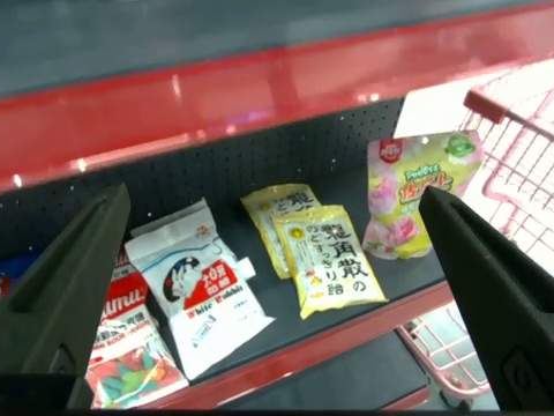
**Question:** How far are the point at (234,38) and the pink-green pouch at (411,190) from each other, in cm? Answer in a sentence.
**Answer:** My estimate is 41.9 centimeters.

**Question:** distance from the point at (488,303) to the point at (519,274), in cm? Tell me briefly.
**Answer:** 1.0 centimeters

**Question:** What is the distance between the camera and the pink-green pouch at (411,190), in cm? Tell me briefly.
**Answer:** Estimated at 56.4 centimeters.

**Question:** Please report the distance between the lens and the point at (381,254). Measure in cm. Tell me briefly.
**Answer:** Somewhere near 63.1 centimeters.

